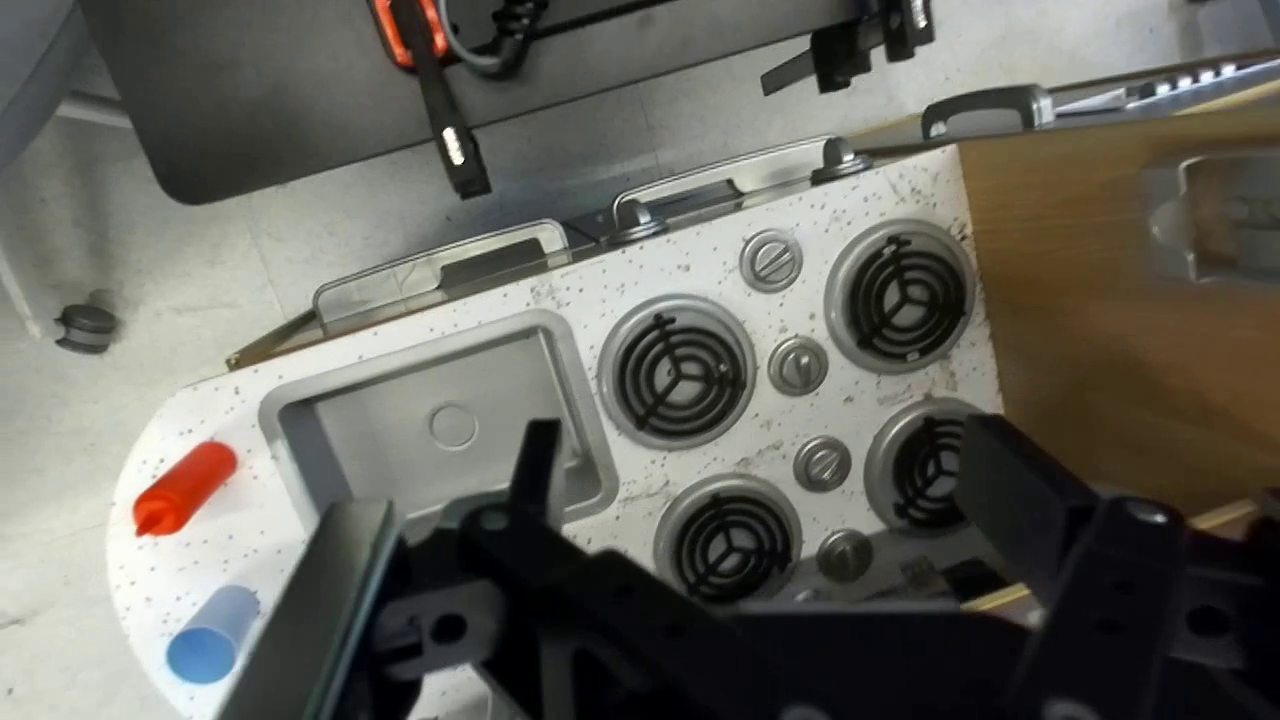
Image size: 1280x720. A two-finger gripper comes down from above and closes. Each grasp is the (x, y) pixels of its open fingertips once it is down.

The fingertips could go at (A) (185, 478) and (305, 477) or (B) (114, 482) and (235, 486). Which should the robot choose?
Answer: B

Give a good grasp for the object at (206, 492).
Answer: [[145, 470], [207, 526]]

